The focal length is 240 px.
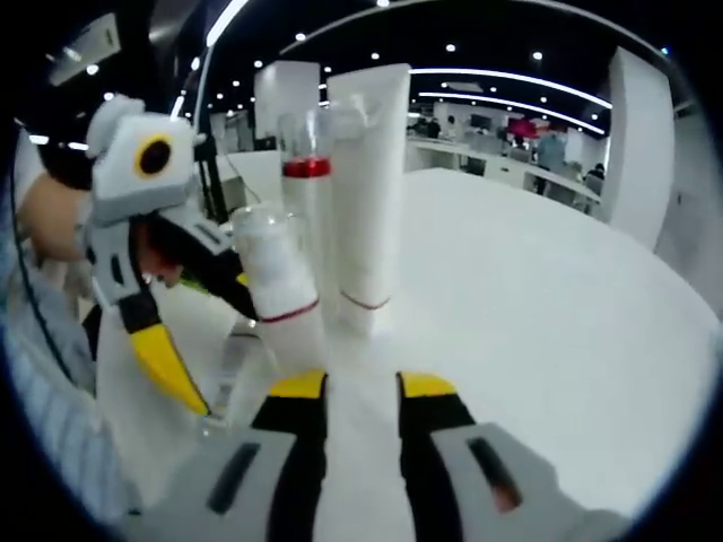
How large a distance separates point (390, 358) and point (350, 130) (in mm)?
160

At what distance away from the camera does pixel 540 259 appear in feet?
0.987

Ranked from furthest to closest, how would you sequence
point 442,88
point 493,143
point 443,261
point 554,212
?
point 442,88
point 493,143
point 554,212
point 443,261

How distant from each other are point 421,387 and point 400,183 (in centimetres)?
10.6

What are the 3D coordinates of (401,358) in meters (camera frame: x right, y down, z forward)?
(0.030, 0.070, 0.173)

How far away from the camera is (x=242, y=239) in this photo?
89mm

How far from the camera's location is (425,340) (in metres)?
0.188

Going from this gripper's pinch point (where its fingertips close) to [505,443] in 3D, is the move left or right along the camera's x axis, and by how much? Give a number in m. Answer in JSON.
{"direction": "right", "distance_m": 0.034}

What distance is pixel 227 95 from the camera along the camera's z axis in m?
3.446

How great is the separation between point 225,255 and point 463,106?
6042mm

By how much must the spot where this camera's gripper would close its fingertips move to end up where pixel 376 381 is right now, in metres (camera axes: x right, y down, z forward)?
(-0.001, 0.025, 0.029)

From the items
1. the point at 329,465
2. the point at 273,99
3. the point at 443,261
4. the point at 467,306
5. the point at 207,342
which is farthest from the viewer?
the point at 273,99

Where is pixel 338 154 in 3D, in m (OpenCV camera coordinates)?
(-0.014, -0.068, 0.128)

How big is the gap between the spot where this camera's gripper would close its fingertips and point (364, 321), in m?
0.055

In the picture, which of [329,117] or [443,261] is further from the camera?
[443,261]

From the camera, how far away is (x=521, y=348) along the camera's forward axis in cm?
17.1

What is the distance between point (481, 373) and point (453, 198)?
47.9cm

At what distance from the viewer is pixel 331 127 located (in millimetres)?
125

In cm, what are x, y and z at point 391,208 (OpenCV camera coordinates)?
(1.6, -3.5, 13.0)

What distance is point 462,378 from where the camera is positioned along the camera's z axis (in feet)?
0.507

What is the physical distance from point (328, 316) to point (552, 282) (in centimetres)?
29.9

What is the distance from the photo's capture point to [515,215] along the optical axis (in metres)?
0.467

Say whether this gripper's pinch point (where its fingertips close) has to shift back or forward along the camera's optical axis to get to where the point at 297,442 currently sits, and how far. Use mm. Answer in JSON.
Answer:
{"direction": "back", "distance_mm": 70}

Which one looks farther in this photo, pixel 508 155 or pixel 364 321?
pixel 508 155

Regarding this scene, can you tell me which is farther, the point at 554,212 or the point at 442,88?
the point at 442,88

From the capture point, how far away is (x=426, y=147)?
2326 millimetres

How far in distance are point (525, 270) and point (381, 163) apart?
0.909ft
